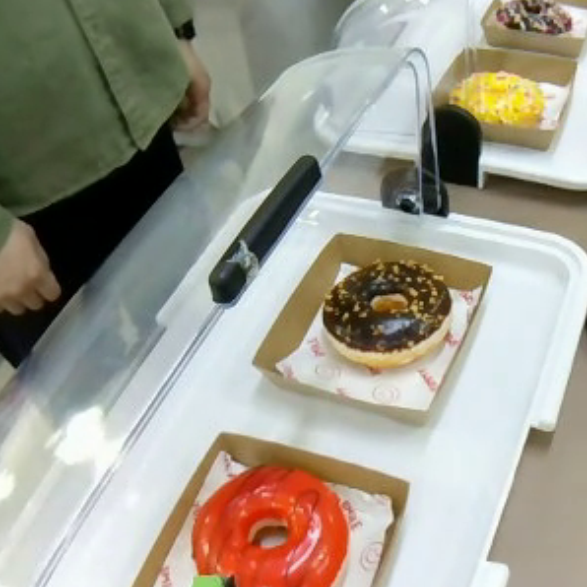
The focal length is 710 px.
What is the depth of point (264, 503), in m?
0.40
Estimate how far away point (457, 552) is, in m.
0.42
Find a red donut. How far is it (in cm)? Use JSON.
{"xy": [284, 578], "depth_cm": 37.8}
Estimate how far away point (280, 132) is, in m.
0.40
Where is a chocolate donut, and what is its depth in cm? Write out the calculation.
Position in the image: (389, 312)
Edges: (324, 315), (450, 315)
Size in the image = 450 - 324 = 126 px
Physical size ≈ 9.0 cm
Distance from the camera = focal length · physical size / size in the image = 710 · 9.0 / 126 = 50.7 cm
